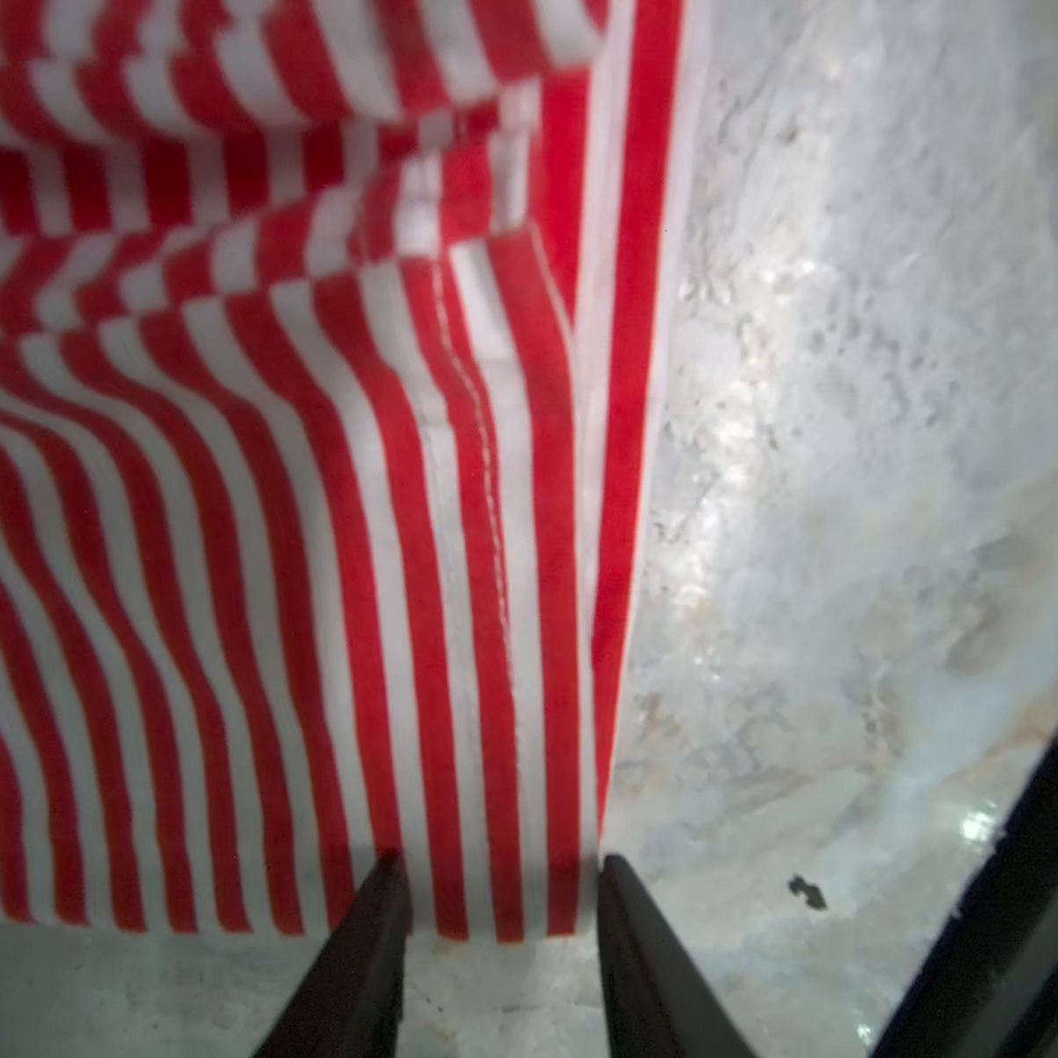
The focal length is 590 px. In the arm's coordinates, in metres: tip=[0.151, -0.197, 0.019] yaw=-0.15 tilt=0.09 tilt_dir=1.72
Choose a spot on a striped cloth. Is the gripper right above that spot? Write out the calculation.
Striped cloth: at (170, 310)
Going straight down, the gripper lands at: (508, 826)
Offset right in the image ~ -0.039 m
Offset up in the image ~ 0.080 m
Image right, in the arm's axes = (cos(yaw), sin(yaw)) = (cos(-0.15), sin(-0.15)) = (0.989, -0.149)
Image up, in the arm's axes = (-sin(yaw), cos(yaw)) = (0.149, 0.989)
Move = offset right * image right + offset up * image up = -0.039 * (0.989, -0.149) + 0.080 * (0.149, 0.989) = (-0.027, 0.085) m
New position = tip + move = (0.151, -0.197) + (-0.027, 0.085) = (0.124, -0.112) m
Distance to move = sqrt((-0.027)**2 + 0.085**2) = 0.089 m
Lined up (within 0.02 m)? 0.089 >= 0.02, so no
